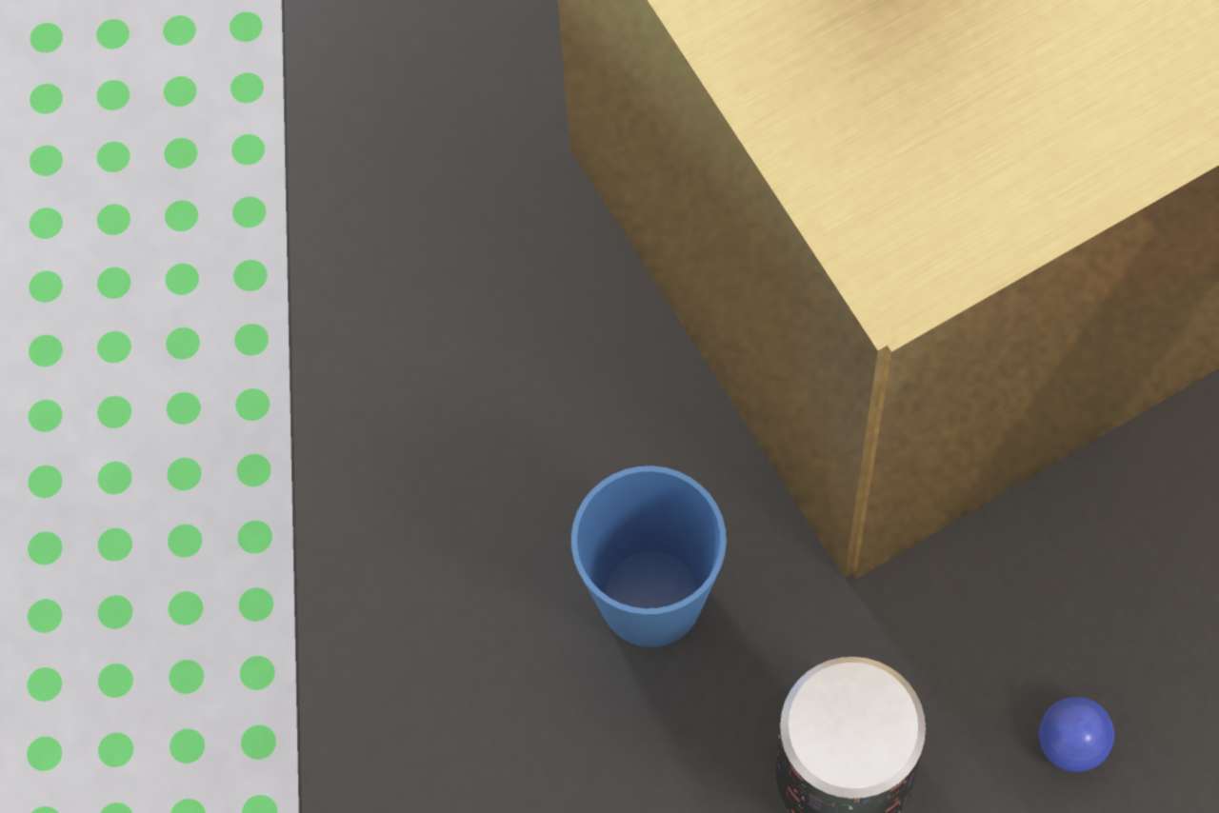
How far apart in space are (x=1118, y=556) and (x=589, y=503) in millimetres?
308

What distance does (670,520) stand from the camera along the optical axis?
188.9 cm

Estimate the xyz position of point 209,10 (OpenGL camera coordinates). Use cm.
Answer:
(-34.5, 34.2, -303.4)

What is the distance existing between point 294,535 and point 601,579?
175mm

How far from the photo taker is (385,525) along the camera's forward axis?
1.95 metres

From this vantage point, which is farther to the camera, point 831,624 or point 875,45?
point 831,624

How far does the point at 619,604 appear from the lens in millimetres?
1814

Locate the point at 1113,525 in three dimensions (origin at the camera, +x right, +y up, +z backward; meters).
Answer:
(0.278, -0.065, -1.936)

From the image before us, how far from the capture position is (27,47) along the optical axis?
3.03m

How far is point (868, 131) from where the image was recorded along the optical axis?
1.61 metres

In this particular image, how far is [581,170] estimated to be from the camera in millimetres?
2012

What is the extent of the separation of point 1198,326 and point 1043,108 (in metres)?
0.28

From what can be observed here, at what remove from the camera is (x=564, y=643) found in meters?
1.92

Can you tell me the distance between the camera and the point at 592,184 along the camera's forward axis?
6.586 feet

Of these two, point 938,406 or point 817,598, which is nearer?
point 938,406

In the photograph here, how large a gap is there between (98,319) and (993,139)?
1463 millimetres

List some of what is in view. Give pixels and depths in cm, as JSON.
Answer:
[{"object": "can", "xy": [849, 740], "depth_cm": 178.8}, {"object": "ball", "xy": [1076, 734], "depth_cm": 185.9}]

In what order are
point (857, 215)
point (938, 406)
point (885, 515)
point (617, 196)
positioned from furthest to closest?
point (617, 196)
point (885, 515)
point (938, 406)
point (857, 215)
